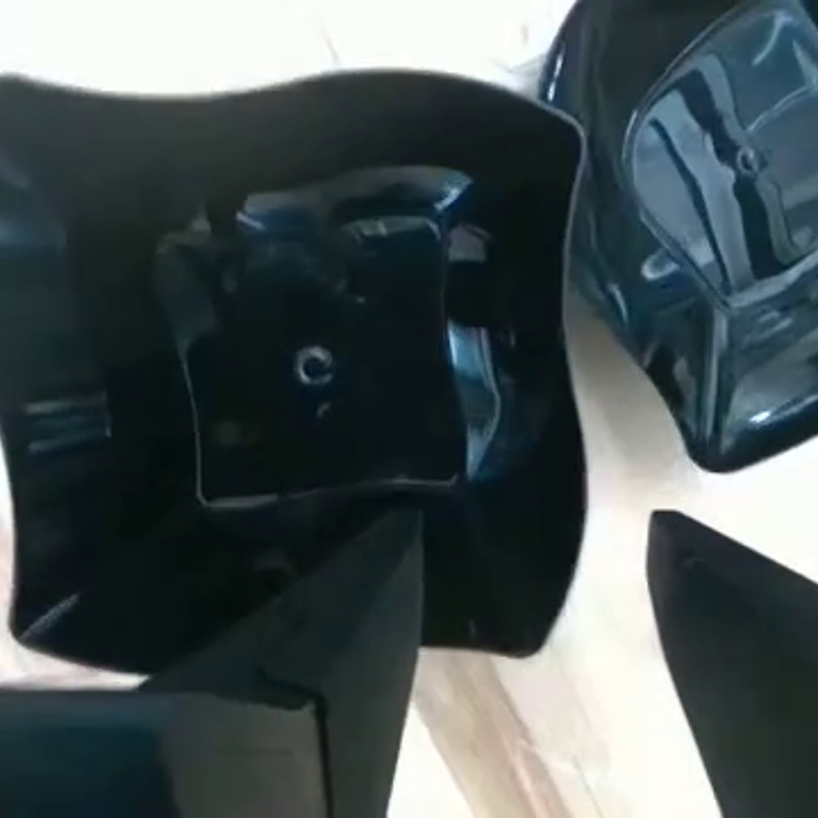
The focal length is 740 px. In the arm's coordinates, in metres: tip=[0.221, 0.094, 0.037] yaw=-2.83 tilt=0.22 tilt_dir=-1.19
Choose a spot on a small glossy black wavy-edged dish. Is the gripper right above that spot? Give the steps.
Small glossy black wavy-edged dish: at (262, 273)
Going straight down, the gripper lands at: (523, 468)
Error right in the image ≈ -0.043 m
Error up in the image ≈ 0.038 m
Image right, in the arm's axes = (cos(yaw), sin(yaw)) = (cos(-2.83), sin(-2.83)) = (-0.952, -0.307)
Image up, in the arm's axes = (-sin(yaw), cos(yaw)) = (0.307, -0.952)
Move = error right · image right + error up · image up = -0.043 · (-0.952, -0.307) + 0.038 · (0.307, -0.952) = (0.053, -0.023) m
Goal = tip + move = (0.221, 0.094) + (0.053, -0.023) = (0.274, 0.071) m
Length of the move = √(0.053² + (-0.023)²) = 0.058 m
Lined up (within 0.02 m)? 0.058 ≥ 0.02, so no
